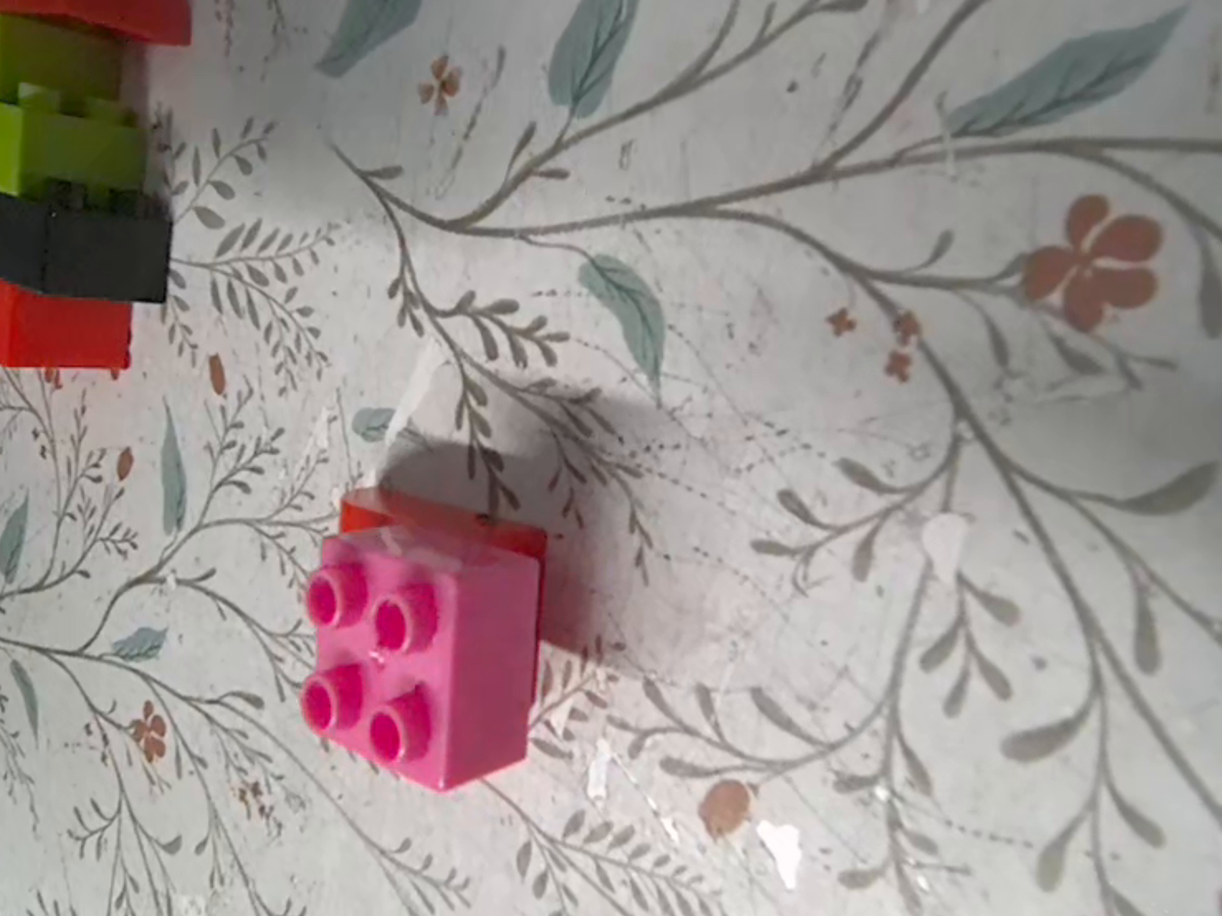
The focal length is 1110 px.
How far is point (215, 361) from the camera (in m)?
0.269
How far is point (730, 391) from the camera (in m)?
0.177
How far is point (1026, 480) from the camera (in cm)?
14.8
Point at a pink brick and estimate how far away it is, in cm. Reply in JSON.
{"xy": [425, 605], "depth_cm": 16.6}
